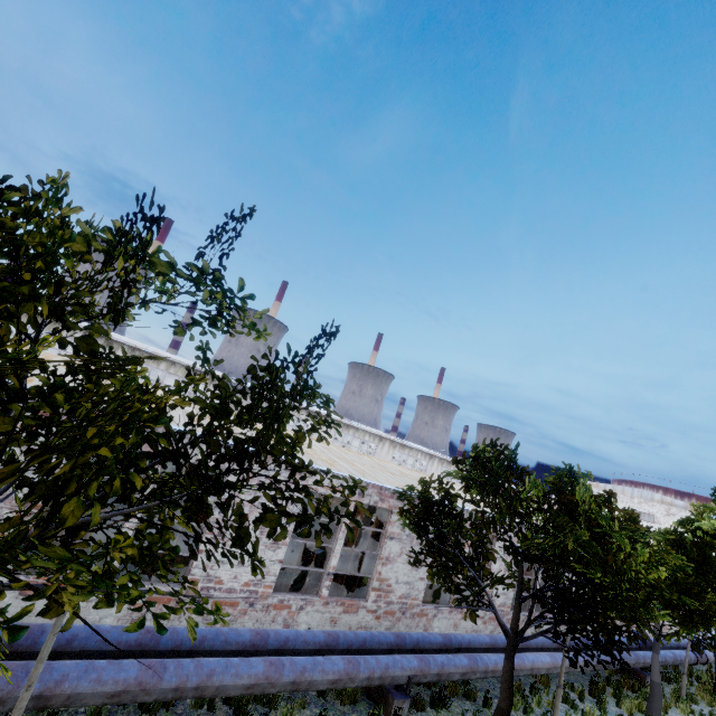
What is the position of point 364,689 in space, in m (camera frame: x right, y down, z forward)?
(0.17, 8.99, 9.70)

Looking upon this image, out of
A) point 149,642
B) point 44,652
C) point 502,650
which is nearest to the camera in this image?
point 44,652

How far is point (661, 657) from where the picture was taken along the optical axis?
55.7ft

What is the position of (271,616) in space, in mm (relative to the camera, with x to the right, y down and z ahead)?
(-2590, 7737, 10695)

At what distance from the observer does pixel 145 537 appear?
12.4ft

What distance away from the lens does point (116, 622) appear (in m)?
8.73

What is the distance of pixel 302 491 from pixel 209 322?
2.70m

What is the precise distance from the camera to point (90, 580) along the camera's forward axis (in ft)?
12.0

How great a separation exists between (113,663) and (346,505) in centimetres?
617

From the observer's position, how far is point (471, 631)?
49.4 feet

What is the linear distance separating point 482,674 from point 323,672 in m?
5.60

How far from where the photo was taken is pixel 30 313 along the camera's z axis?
271 centimetres

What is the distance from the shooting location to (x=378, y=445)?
39812mm

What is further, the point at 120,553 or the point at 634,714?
the point at 634,714

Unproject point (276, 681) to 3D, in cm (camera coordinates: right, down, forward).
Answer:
(-167, 666, 736)

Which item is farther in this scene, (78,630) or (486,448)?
(486,448)

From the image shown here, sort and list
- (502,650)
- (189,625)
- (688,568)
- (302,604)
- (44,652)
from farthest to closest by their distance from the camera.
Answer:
(502,650), (302,604), (688,568), (44,652), (189,625)

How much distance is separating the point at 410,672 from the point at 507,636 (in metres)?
2.67

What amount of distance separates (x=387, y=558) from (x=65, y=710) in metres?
9.13

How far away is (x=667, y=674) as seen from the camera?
1862cm

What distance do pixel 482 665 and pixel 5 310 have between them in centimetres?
1389

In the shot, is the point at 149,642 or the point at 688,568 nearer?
the point at 149,642

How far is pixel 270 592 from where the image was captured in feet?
35.1
